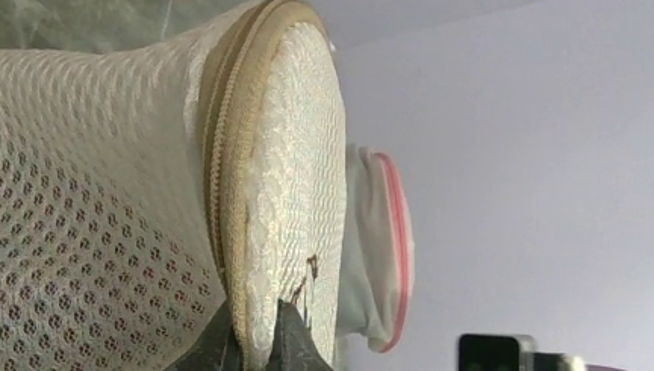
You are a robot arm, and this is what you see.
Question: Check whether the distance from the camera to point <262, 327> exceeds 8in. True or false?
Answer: false

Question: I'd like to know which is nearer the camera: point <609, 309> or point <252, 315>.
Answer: point <252, 315>

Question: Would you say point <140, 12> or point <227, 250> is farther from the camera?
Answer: point <140, 12>

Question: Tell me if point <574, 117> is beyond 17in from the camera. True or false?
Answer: true

